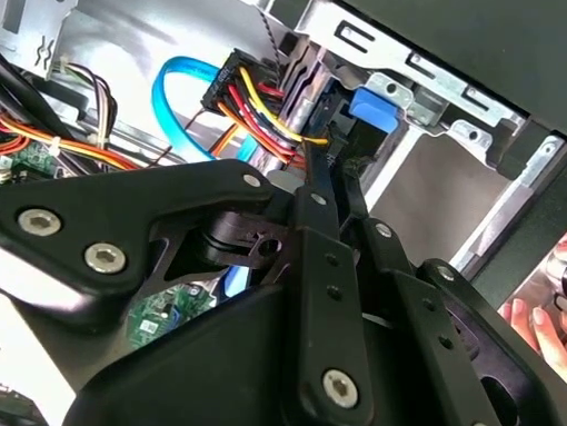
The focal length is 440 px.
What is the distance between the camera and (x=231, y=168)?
0.111 metres

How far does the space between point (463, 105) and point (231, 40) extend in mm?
190

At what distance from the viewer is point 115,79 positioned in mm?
298

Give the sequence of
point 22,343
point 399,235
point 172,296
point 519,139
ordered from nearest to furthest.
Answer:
point 22,343
point 519,139
point 399,235
point 172,296

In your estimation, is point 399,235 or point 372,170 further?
point 399,235

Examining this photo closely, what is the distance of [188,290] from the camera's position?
355 millimetres

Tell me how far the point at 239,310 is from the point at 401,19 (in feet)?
0.312

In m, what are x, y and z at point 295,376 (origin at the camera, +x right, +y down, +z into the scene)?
(0.002, 0.024, 0.065)

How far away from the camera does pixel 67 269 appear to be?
0.216 feet

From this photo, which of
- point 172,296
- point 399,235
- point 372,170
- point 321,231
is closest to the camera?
point 321,231

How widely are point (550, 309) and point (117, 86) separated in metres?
0.412

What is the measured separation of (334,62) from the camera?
153mm

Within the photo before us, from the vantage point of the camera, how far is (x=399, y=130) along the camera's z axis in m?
0.162

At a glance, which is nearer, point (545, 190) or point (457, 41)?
point (457, 41)

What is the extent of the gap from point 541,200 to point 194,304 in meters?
0.279

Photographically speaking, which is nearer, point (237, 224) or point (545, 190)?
point (237, 224)

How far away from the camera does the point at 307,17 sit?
5.00 inches

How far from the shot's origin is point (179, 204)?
9.1 cm

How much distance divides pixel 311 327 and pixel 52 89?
28.4 cm

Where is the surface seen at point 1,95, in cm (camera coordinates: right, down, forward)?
(-12.4, -5.2, 19.2)

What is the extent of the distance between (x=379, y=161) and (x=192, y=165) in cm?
8.7

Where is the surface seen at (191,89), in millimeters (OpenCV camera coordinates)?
(-63, -85, 301)

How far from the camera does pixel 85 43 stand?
286 millimetres
